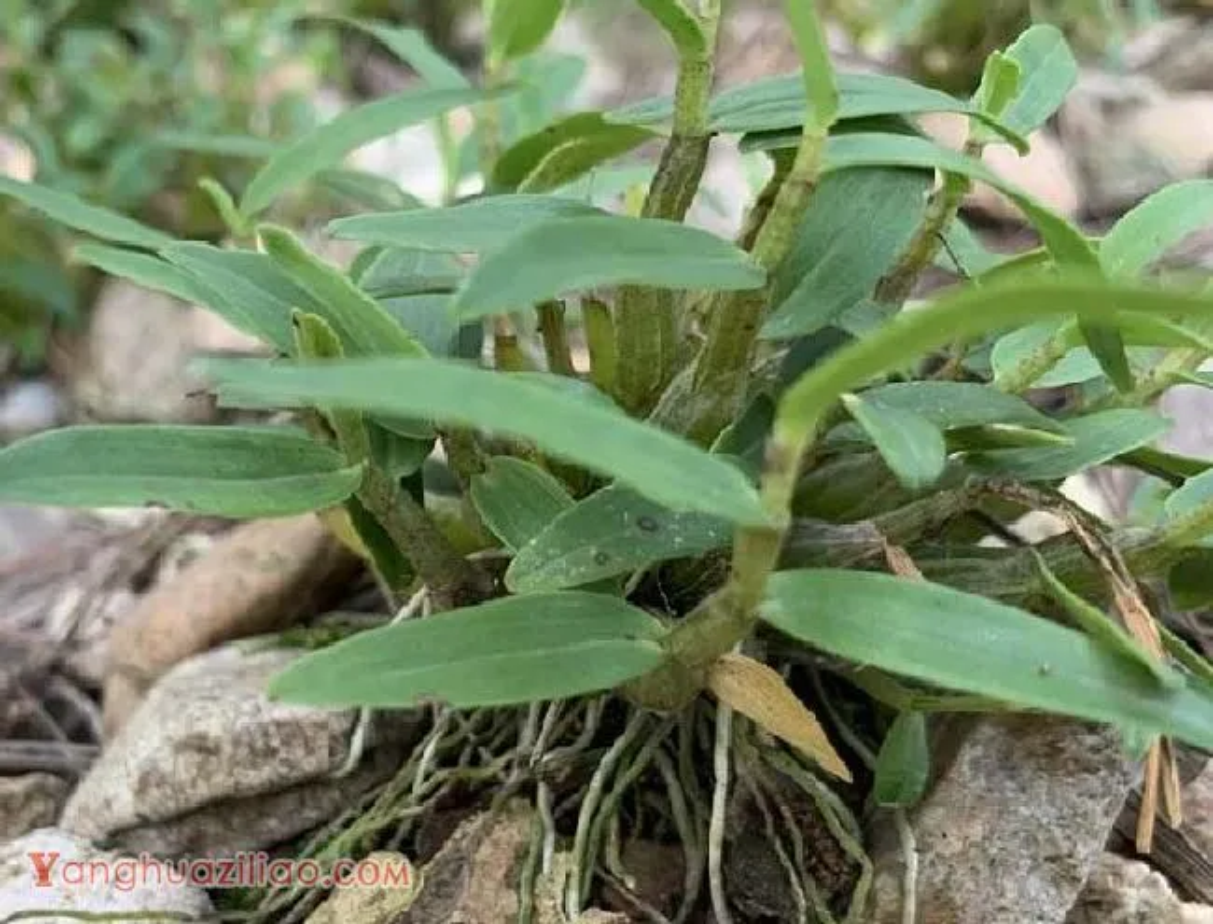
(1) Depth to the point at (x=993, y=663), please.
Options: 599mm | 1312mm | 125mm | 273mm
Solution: 273mm
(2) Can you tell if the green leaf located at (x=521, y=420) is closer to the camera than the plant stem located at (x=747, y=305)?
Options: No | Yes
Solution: Yes
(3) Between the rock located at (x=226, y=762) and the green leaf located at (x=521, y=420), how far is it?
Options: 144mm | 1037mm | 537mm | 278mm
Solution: 144mm
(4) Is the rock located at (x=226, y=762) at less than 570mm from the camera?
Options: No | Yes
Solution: Yes
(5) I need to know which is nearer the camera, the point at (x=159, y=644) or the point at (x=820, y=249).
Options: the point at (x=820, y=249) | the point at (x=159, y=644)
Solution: the point at (x=820, y=249)
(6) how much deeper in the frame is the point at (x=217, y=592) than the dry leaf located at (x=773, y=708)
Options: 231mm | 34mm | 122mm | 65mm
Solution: 122mm
